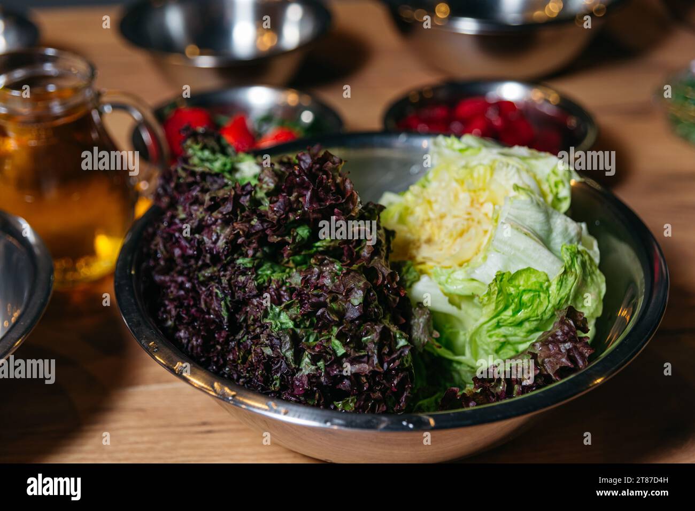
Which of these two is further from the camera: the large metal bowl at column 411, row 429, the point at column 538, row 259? point at column 538, row 259
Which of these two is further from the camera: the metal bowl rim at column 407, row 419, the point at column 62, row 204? point at column 62, row 204
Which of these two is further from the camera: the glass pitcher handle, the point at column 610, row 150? point at column 610, row 150
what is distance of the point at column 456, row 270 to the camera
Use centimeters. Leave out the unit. 67.2
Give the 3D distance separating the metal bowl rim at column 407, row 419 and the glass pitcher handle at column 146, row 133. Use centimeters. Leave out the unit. 36.3
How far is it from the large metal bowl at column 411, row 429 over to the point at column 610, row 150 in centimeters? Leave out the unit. 48.6
